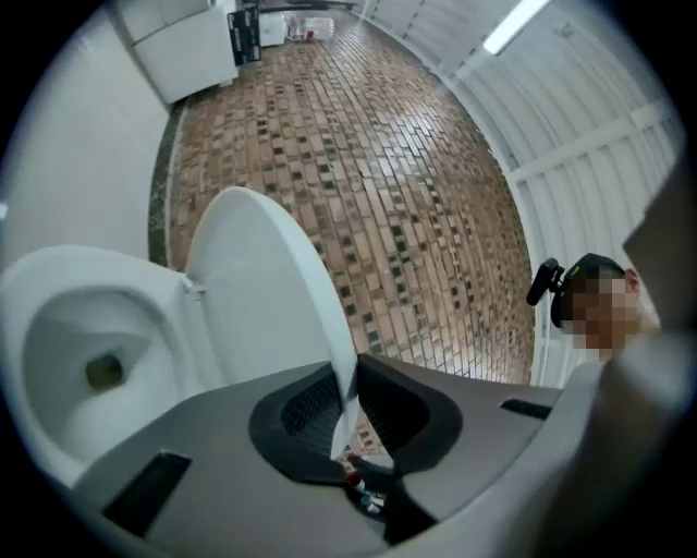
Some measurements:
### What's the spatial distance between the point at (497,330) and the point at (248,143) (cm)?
182 cm

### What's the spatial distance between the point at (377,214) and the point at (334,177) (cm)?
25 cm

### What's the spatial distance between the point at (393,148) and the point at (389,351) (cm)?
103 cm

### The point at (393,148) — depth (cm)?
75 cm

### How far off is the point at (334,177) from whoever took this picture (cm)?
67 cm

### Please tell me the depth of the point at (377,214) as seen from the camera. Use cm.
70 cm

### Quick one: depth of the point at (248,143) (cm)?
59 cm

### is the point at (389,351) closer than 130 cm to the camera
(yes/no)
yes

